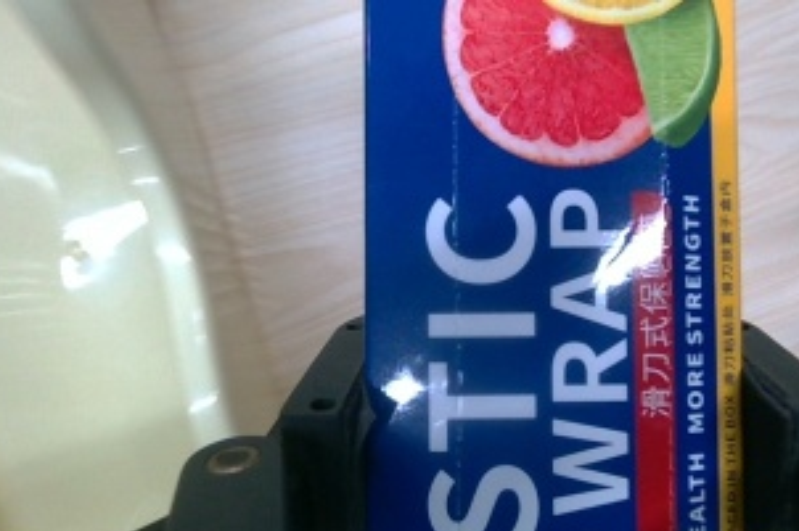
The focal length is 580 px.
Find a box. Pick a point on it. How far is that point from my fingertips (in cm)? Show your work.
Where the fingertips would meet: at (533, 355), depth ≈ 11.4 cm
Box: at (546, 344), depth ≈ 8.1 cm
Ahead = object depth - fingertip depth = 8.1 - 11.4 = -3.3 cm
Right of the fingertips ≈ -0.1 cm
Down from the fingertips ≈ -0.4 cm
Total distance = √(ahead² + right² + down²) = √((-3.3)² + (-0.1)² + (-0.4)²) = 3.3 cm
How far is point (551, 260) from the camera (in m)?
0.082
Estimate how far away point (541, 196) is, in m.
0.082
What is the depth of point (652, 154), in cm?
8.2
